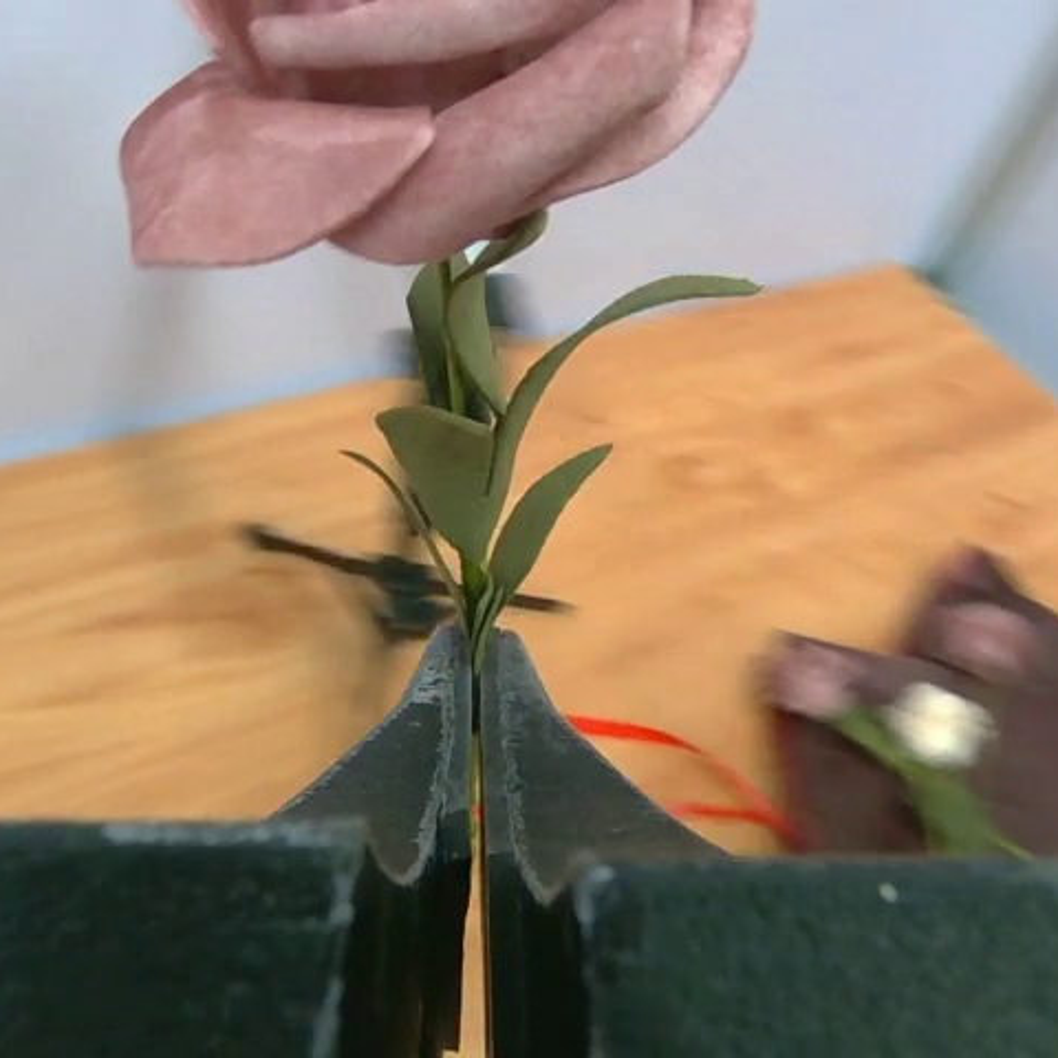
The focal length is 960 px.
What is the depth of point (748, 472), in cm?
66.6
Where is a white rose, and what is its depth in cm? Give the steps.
Location: (942, 721)
Endpoints: (900, 699), (979, 752)
Size in the image = √((979 - 900)² + (752 - 699)²) = 95 px
Actual size ≈ 5.5 cm
Distance from the camera = focal length · actual size / size in the image = 960 · 5.5 / 95 = 55.6 cm
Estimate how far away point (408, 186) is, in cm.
11.1
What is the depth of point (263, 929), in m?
0.032
